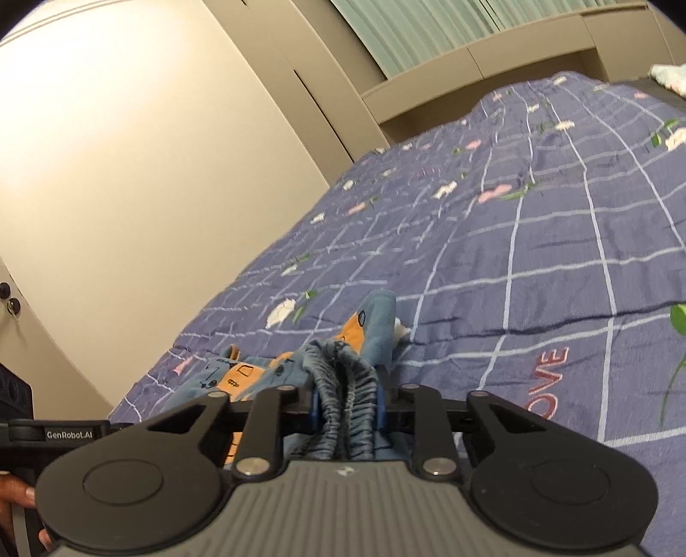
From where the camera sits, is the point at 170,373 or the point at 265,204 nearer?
the point at 170,373

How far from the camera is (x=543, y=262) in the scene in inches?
7.21

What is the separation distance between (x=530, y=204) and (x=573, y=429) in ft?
0.702

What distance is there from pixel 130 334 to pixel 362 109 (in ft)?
5.578

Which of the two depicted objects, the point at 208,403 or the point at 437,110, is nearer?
the point at 208,403

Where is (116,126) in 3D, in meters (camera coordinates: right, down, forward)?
(-1.140, -0.851, 1.080)

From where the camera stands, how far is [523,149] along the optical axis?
1.211 feet

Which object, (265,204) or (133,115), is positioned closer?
(133,115)

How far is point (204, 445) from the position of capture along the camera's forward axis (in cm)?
6.4

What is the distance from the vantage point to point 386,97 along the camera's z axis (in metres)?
1.532

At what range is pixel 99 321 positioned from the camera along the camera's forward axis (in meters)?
1.034

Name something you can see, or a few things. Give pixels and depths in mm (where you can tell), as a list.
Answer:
- whole bed (557, 257): 179 mm
- pants (359, 326)

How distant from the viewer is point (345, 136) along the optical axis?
1.804 meters

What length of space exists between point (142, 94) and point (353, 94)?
1.208 m

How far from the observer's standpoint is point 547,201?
233 mm

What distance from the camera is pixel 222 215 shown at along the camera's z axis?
152.4 centimetres

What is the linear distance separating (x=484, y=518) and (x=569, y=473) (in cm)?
2.2

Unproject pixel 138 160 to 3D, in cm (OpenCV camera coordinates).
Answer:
(-101.0, -66.9, 118.7)
